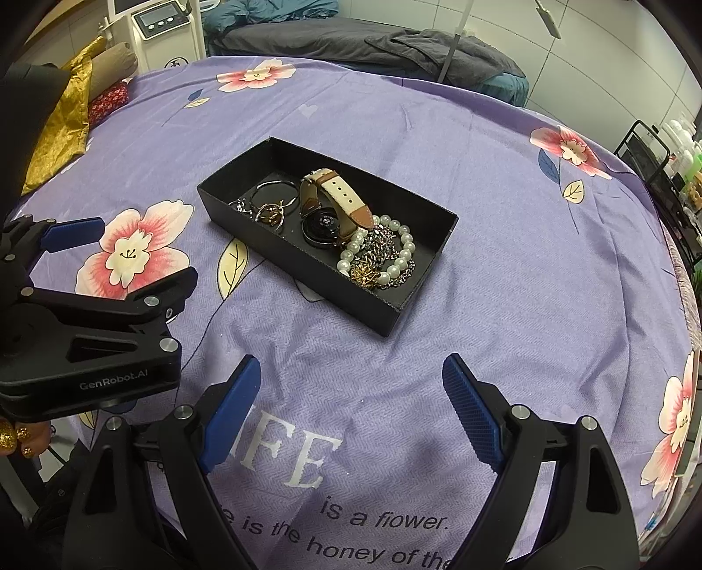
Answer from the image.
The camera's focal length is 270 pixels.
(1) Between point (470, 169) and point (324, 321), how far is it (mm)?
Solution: 243 mm
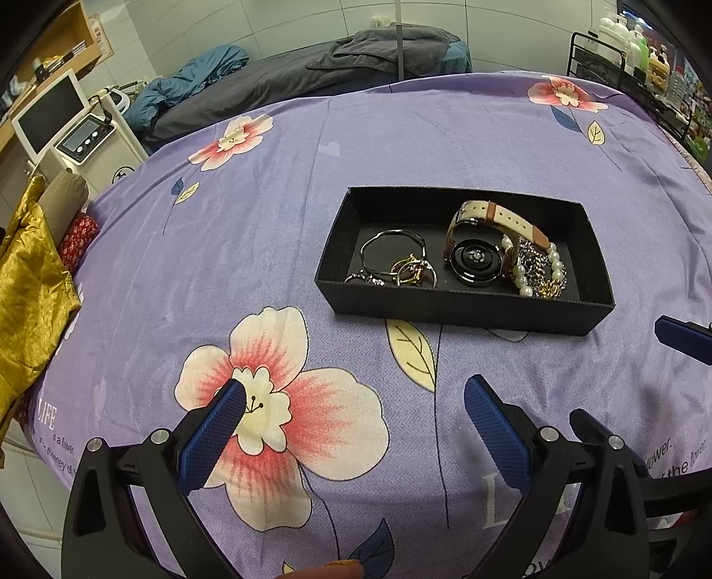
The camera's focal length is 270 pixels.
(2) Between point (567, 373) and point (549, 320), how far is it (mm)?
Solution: 39 mm
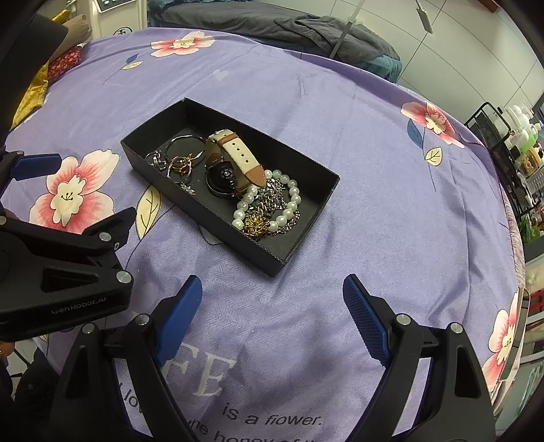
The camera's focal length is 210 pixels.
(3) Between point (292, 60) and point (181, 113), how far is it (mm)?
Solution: 308 mm
